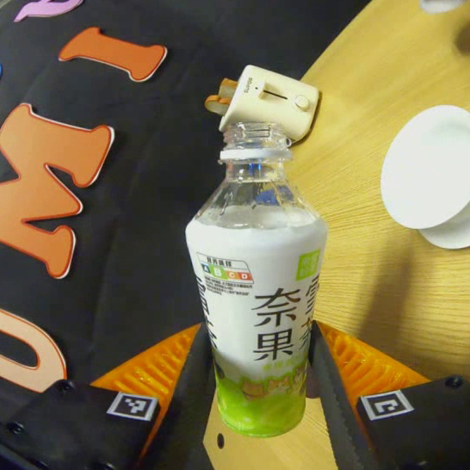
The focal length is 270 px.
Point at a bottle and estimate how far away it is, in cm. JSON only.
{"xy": [258, 231], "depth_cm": 9.3}
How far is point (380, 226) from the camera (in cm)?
27.6
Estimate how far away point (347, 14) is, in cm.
67.8
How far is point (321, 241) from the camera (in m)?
0.102
